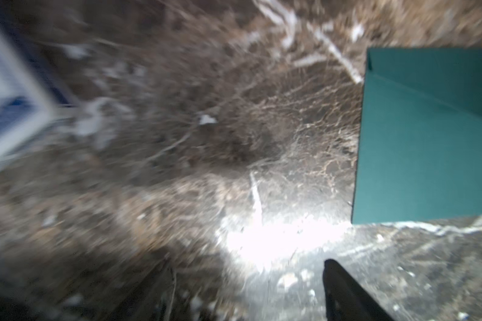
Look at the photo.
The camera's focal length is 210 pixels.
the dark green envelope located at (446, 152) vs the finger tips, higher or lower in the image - Higher
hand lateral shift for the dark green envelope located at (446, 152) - Right 14.1 cm
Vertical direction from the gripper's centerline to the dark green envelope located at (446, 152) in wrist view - Up
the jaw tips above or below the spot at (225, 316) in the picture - Above
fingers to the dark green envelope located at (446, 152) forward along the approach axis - 6.4 cm
